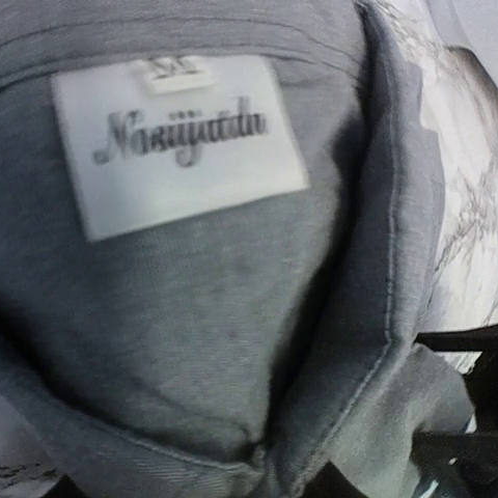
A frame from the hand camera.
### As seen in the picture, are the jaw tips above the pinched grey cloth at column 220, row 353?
No.

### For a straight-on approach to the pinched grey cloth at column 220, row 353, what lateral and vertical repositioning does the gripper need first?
Right 0.3 centimetres, up 4.3 centimetres.

